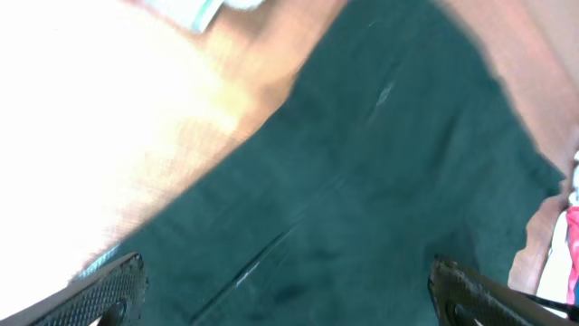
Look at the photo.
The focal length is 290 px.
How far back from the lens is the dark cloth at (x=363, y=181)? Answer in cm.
roughly 33.5 cm
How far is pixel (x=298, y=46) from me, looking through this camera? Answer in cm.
roughly 28.2 cm
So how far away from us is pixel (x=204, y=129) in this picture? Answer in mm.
roughly 249 mm
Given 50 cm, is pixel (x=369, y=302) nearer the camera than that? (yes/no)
yes
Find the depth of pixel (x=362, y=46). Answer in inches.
roughly 12.5 in
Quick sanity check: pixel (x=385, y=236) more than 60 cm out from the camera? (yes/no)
no
